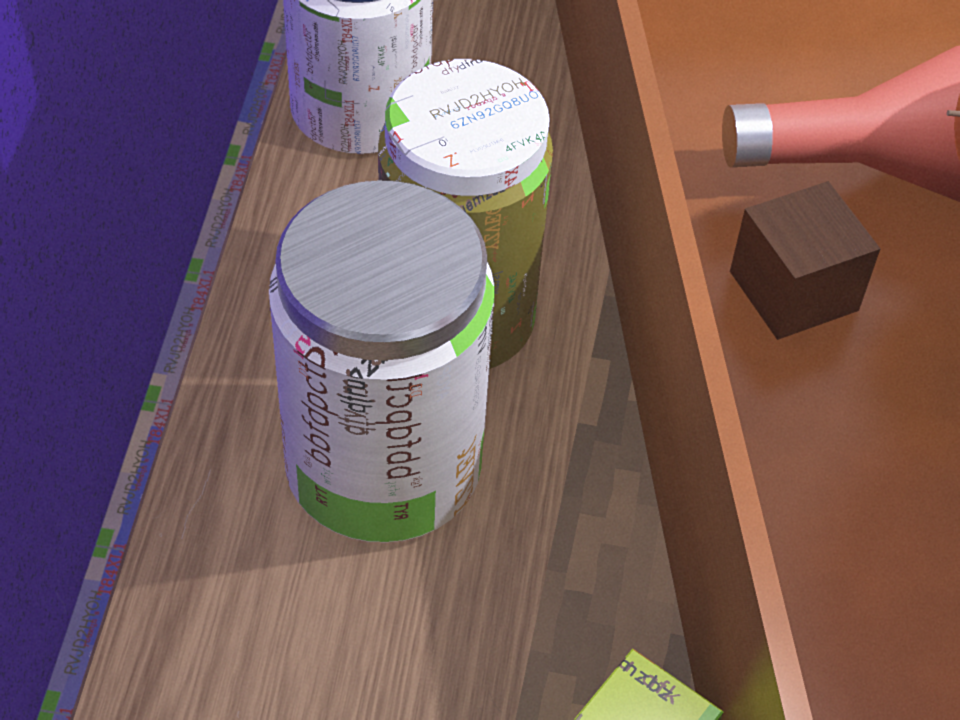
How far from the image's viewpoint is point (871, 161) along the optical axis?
829 mm

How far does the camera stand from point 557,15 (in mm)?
936

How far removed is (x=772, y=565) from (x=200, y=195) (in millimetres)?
1160

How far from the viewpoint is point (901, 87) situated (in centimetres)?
82.1

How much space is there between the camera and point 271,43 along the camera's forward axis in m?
1.856

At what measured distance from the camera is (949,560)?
2.410ft

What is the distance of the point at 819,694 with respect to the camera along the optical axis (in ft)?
2.278

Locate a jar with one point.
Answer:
(382, 358)

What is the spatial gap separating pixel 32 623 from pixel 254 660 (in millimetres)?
683

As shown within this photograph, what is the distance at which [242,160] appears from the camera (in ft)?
5.745

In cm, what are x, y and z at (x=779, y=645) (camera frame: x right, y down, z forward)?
(10.0, 9.6, 57.6)

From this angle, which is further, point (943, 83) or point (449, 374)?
point (943, 83)

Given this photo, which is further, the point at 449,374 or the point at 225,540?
the point at 225,540

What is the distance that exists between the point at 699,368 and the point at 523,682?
15.0 centimetres

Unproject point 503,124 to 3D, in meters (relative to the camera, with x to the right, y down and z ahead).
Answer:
(0.010, -0.095, 0.696)

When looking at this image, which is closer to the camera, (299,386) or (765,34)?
(299,386)

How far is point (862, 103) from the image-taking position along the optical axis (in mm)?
823

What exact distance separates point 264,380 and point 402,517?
111mm
